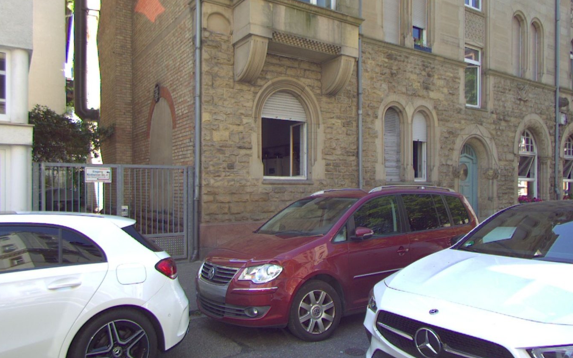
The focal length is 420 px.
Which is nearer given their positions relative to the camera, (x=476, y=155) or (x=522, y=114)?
(x=476, y=155)

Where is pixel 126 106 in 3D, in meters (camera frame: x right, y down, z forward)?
(-5.10, -2.22, 13.02)

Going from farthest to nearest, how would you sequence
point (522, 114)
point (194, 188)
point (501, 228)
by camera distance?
point (522, 114) > point (194, 188) > point (501, 228)

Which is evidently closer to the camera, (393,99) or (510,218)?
(510,218)

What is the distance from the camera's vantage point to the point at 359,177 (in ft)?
36.6

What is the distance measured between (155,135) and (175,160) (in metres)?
1.74

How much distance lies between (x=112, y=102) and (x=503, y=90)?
44.1 feet

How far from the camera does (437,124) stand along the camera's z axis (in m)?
13.2

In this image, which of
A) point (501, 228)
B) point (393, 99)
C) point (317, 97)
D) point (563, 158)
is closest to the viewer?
point (501, 228)

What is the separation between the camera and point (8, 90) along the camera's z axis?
665 cm

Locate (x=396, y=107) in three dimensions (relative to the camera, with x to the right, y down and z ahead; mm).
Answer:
(3137, -1976, 12254)

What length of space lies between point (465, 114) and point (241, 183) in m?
8.63

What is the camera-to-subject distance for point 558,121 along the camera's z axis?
17533 millimetres

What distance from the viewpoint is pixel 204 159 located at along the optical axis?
8.63 metres

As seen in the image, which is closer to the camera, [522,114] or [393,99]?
[393,99]

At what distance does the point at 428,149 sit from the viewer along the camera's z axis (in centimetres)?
1301

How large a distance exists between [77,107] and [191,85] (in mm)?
7968

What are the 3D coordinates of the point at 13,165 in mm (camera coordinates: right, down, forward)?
(-4519, -217, 6668)

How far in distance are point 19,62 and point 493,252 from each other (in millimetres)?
7396

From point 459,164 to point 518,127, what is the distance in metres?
2.47

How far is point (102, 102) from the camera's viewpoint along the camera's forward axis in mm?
14026

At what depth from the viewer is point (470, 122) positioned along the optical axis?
14.2 meters

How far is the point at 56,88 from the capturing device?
809 inches
